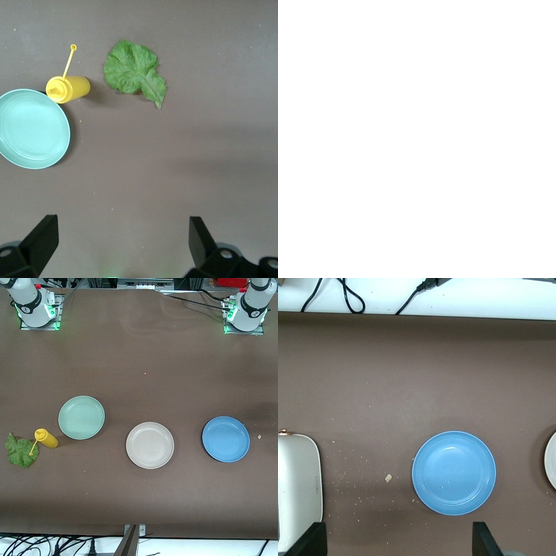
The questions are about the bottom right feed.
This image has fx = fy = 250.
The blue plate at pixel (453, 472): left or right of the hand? Right.
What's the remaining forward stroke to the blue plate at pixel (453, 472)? 43 centimetres.
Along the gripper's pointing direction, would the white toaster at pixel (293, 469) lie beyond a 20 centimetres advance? Yes.
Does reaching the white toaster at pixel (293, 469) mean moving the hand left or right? Left.
